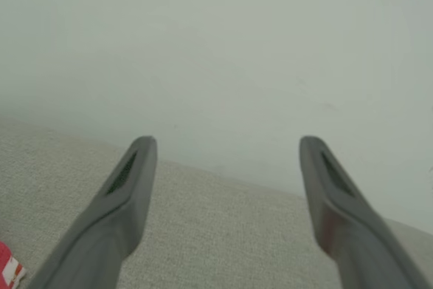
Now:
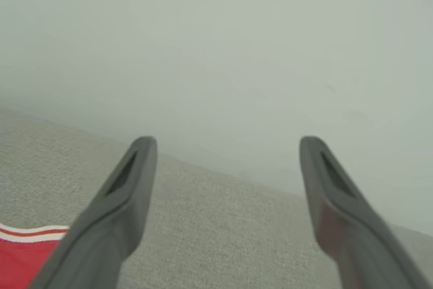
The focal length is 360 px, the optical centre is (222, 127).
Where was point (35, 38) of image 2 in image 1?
[3, 37]
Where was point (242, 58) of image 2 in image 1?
[213, 53]
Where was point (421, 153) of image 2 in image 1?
[390, 142]
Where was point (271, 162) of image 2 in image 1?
[245, 156]
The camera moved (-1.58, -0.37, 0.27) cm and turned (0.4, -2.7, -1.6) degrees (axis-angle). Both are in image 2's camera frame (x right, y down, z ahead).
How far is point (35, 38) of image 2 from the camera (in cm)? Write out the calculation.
Match in image 1: (3, 37)
Lens distortion: small
With the camera's turn undone = (3, 37) rotated by (-0.4, 2.7, 1.6) degrees = (28, 36)
Disparity in x = 28 - 35 = -7 px, too small to triangulate
Depth by eye ≈ 60.8 cm
